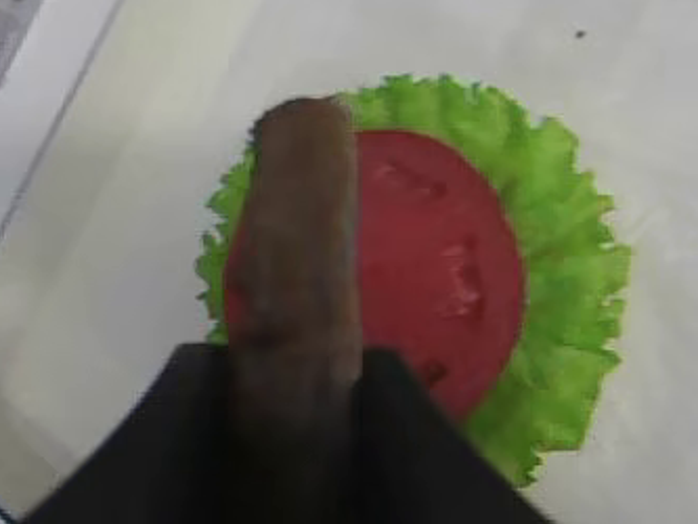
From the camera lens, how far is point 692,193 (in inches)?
10.48

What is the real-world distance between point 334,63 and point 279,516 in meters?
0.22

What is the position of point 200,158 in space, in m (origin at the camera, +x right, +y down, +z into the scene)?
(-0.047, -0.033, 0.320)

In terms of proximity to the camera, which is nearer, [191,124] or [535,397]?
[535,397]

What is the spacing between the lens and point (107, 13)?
344mm

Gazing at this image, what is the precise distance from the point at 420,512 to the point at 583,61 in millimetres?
218

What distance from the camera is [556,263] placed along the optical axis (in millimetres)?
257

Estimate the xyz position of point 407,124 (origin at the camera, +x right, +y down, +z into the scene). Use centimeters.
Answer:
(1.6, -3.6, 27.0)

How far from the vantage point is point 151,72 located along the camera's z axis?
32.4 centimetres

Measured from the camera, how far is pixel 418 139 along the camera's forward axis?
0.867 feet

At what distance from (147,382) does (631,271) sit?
14.9 cm

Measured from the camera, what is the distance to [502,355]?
254 millimetres

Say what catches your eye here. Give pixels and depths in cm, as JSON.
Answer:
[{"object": "patty", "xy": [300, 246], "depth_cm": 11.3}]

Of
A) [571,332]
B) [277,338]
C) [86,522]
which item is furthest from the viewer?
[571,332]

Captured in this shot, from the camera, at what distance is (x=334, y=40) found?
30.7 cm

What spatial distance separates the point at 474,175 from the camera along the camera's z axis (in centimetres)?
25.9

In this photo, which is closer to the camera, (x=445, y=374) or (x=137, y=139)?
(x=445, y=374)

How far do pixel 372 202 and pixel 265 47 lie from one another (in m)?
0.08
